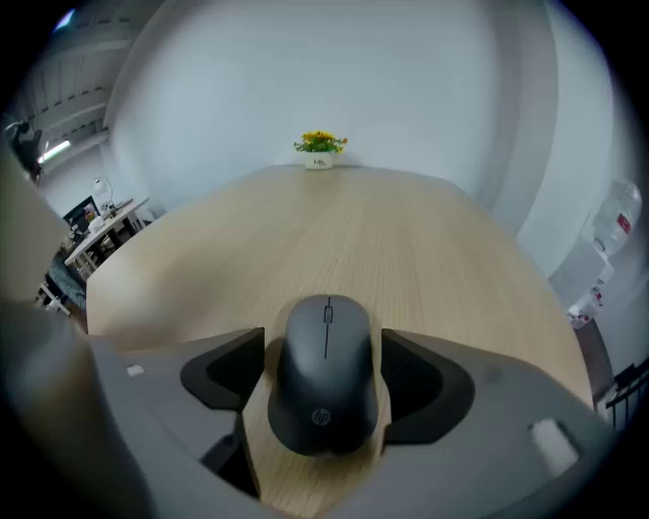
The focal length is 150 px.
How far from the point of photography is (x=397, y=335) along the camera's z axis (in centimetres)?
7.8

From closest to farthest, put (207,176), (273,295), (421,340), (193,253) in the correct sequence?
(421,340), (273,295), (193,253), (207,176)

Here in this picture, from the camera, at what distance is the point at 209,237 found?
0.236 meters

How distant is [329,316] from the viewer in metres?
0.099

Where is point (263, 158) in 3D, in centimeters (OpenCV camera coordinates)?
(-38.5, -61.5, 82.0)

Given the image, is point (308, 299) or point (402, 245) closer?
point (308, 299)

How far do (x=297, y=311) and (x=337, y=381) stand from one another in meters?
0.052

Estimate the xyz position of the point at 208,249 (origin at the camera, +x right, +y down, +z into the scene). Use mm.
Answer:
(-185, -12, 209)

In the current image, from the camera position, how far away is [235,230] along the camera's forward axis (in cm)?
24.8

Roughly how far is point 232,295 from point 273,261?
0.063 metres

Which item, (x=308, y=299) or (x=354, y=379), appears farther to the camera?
(x=308, y=299)

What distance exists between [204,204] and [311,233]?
0.413 m

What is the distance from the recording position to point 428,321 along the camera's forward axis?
0.386 ft

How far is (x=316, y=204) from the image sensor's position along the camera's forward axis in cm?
32.0

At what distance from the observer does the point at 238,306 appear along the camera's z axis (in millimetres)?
135

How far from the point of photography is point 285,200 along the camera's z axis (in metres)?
0.351

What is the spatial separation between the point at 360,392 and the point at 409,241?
7.90 inches
